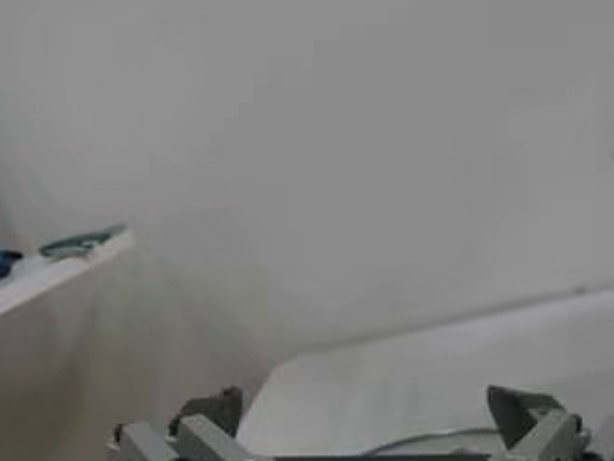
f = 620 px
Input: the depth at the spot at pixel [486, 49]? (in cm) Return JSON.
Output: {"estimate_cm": 63.0}
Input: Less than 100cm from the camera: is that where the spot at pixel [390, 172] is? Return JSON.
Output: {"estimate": true}
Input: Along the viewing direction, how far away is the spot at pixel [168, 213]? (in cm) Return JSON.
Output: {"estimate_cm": 76.6}
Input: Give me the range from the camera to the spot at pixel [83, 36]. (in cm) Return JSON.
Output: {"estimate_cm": 73.9}
